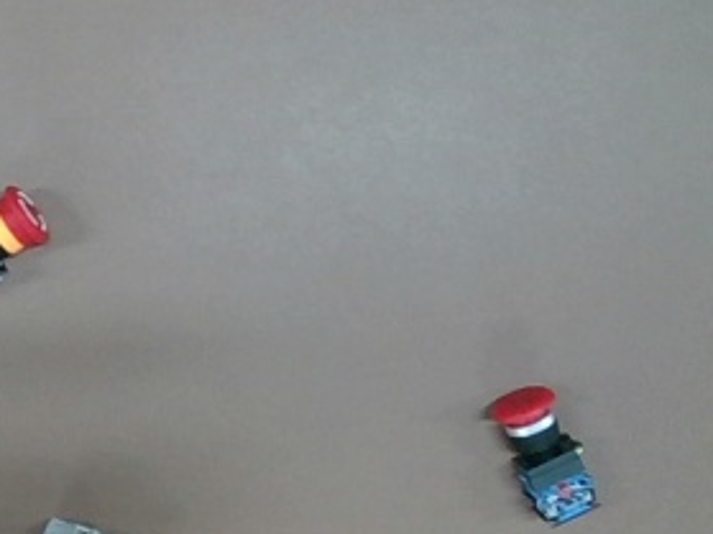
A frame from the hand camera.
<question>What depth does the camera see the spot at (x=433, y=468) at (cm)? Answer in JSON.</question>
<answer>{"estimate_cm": 61.6}</answer>
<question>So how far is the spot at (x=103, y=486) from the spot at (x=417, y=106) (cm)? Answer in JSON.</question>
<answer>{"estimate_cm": 29.6}</answer>
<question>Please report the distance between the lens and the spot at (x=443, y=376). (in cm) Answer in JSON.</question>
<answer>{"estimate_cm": 61.4}</answer>
